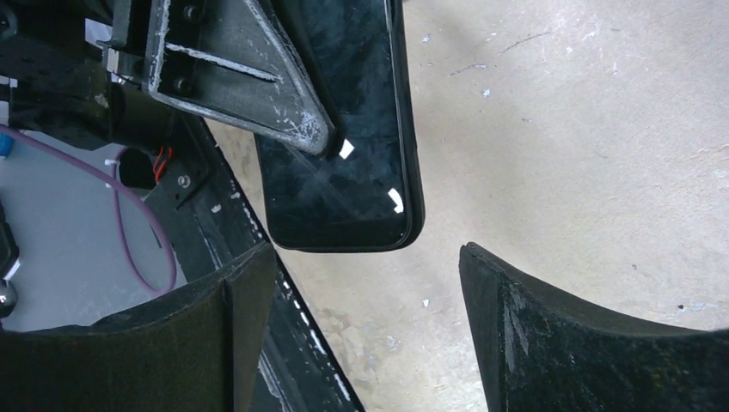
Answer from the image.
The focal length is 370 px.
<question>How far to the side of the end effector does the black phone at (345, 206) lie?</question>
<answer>Left by 0.4 inches</answer>
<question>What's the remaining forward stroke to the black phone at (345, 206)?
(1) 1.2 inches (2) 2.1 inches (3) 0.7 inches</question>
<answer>3</answer>
